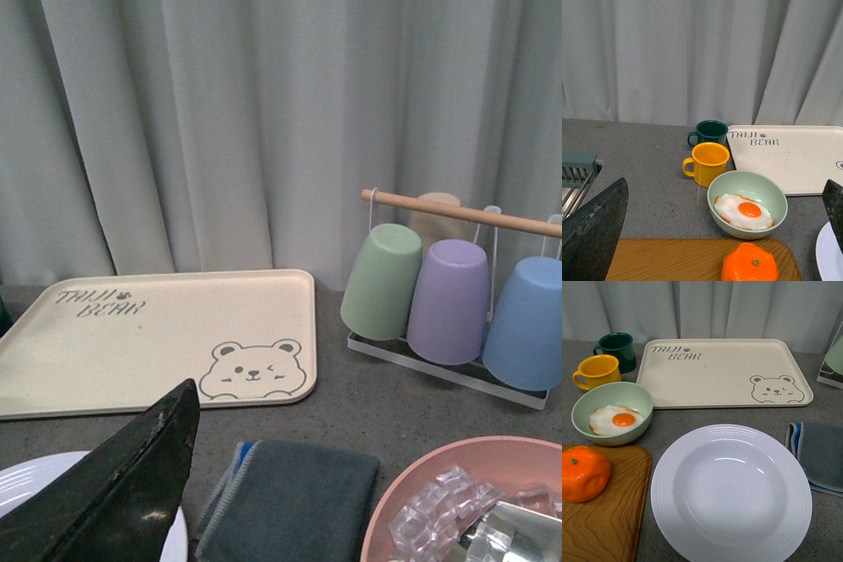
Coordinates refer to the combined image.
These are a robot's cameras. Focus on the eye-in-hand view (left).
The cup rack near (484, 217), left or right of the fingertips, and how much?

Right 5.5 inches

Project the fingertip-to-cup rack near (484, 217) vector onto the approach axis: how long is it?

15.0 inches

